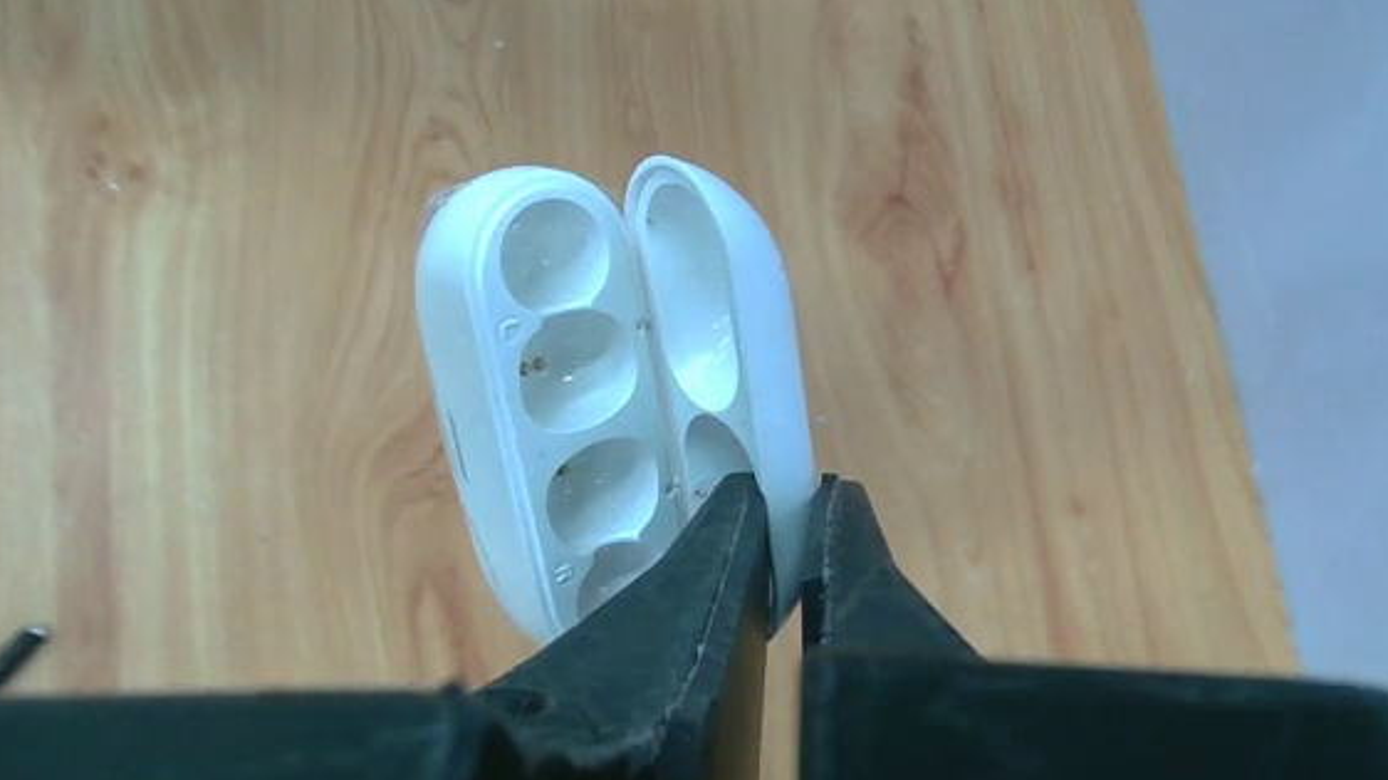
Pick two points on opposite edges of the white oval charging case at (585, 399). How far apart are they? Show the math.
Physical size ≈ 4.5 cm
Edge pixels: (440, 419), (801, 371)
Apparent size = √((801 - 440)² + (419 - 371)²) = 364 px
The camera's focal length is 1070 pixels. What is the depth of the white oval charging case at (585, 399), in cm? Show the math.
Distance = focal length · physical size / apparent size = 1070 · 4.5 / 364 = 13.2 cm
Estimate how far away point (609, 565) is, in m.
0.138
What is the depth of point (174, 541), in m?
0.311
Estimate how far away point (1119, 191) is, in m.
0.485
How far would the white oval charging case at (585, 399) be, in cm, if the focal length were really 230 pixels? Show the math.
Distance = focal length · physical size / apparent size = 230 · 4.5 / 364 = 2.8 cm
